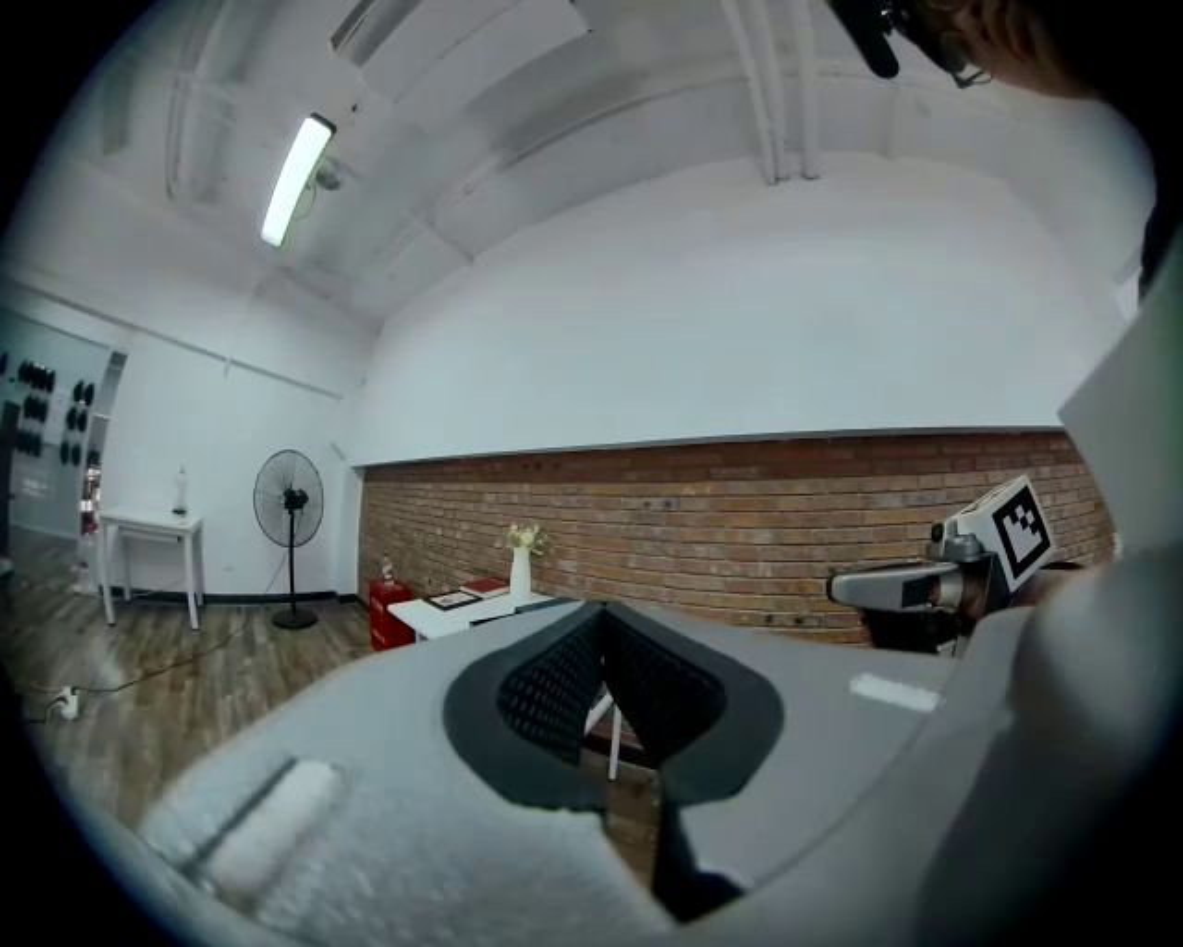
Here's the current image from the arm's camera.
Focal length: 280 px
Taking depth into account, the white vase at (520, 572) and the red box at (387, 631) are 1.29 m apart.
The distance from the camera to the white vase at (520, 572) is 1.18 m.
